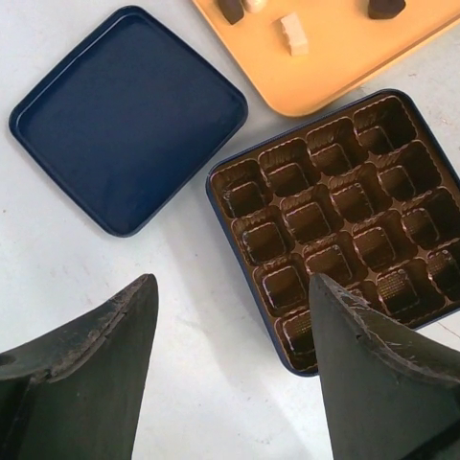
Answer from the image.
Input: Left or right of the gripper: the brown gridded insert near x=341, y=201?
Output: right
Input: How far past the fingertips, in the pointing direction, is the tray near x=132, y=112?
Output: 27.4 centimetres
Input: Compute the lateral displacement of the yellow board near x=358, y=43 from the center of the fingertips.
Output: 12.2 centimetres right
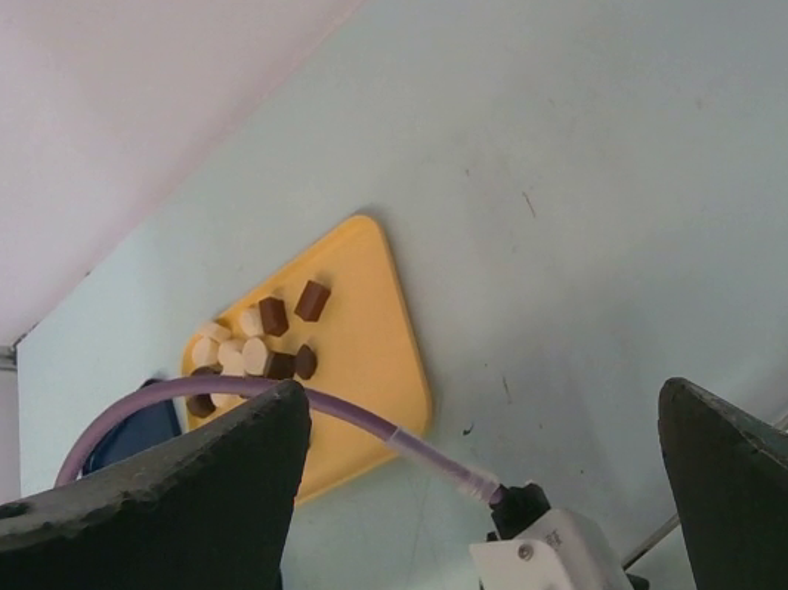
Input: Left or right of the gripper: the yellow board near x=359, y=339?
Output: left
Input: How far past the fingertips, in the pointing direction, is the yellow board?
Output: 25.7 centimetres
